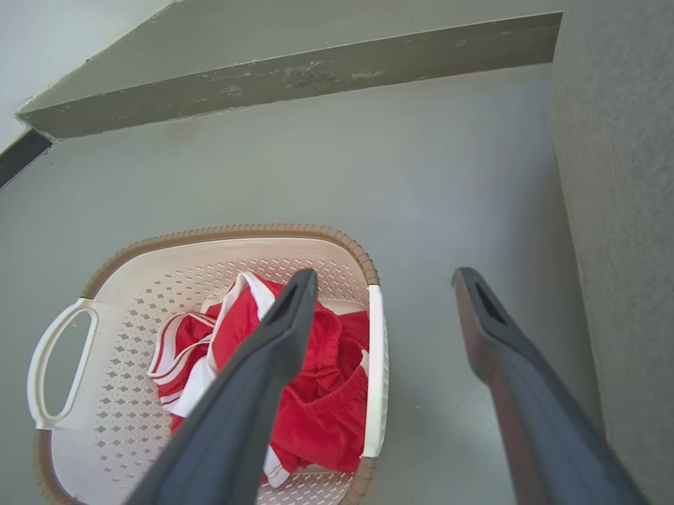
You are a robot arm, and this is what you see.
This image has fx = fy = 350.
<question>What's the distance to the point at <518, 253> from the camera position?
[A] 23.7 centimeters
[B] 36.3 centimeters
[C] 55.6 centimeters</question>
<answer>[B] 36.3 centimeters</answer>
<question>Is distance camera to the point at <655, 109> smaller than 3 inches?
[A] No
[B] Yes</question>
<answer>[A] No</answer>
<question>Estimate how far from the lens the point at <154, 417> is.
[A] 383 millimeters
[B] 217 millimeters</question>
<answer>[A] 383 millimeters</answer>
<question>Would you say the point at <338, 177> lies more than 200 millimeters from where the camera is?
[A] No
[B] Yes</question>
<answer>[B] Yes</answer>
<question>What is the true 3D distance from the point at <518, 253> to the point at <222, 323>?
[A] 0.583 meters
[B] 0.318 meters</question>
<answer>[B] 0.318 meters</answer>
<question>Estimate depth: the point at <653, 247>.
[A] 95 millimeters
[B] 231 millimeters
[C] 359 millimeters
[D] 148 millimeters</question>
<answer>[D] 148 millimeters</answer>
